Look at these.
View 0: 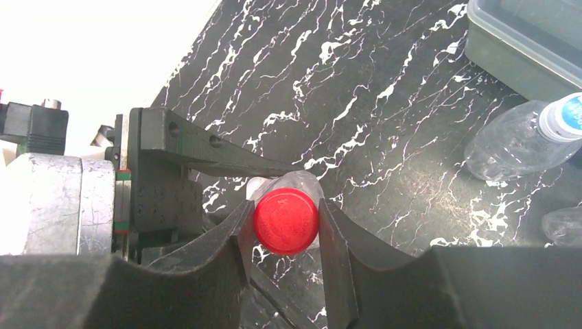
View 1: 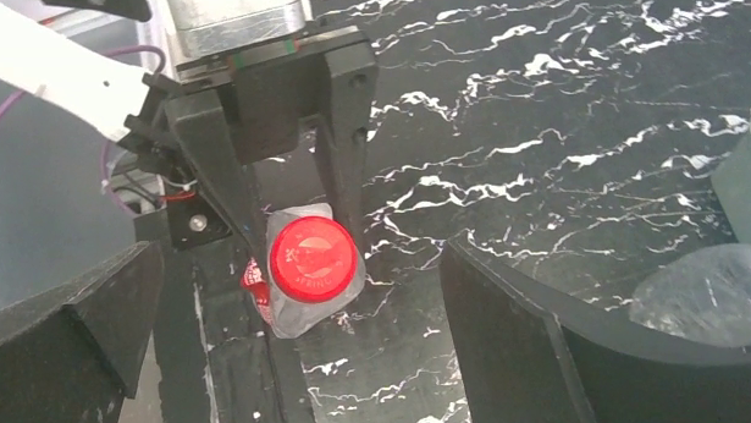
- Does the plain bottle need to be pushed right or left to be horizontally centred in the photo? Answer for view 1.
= left
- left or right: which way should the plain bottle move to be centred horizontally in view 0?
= left
